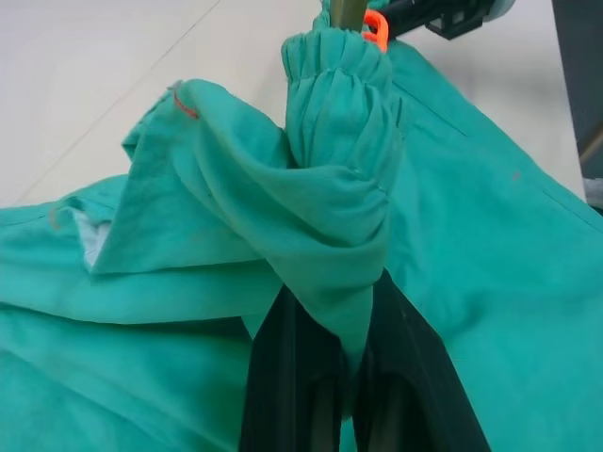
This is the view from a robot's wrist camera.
How far is the surface at x=223, y=210 from where the picture was taken? [centimetres] Answer in JSON.
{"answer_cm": 7.0}
What depth does the camera see the surface at x=362, y=140 at? [centimetres] Answer in JSON.
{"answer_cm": 6.7}
Is the surface at x=225, y=19 or is the surface at x=63, y=438 the farther one from the camera? Answer in JSON.
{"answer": "surface at x=225, y=19"}
How far away from the viewer does the surface at x=309, y=79 sit? [centimetres] Answer in JSON.
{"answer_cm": 7.4}
What's the distance between the surface at x=362, y=140 and the surface at x=566, y=361? [centimetres] Answer in JSON.
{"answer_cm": 15.8}
What is the depth value of the surface at x=566, y=361? [centimetres] Answer in JSON.
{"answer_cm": 15.9}
Depth estimate for the surface at x=312, y=268, please. [centimetres] Answer in JSON.
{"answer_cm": 6.0}
